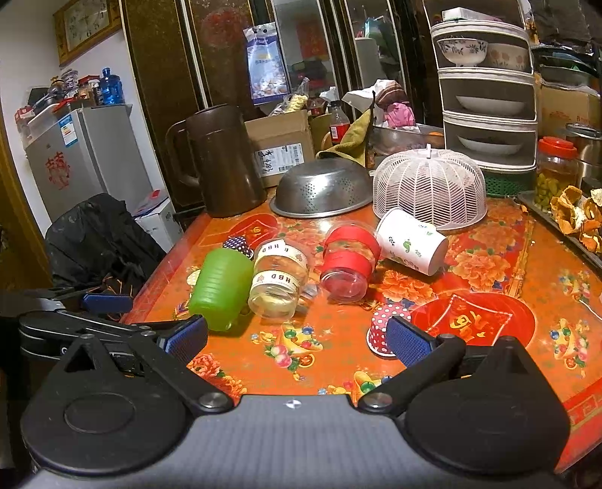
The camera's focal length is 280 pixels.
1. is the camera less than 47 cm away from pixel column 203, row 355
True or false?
true
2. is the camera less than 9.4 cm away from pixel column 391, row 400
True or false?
true
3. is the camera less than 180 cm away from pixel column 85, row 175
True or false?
true
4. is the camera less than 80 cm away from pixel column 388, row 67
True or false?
false
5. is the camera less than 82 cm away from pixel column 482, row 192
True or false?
true
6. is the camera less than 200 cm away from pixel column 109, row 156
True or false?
true
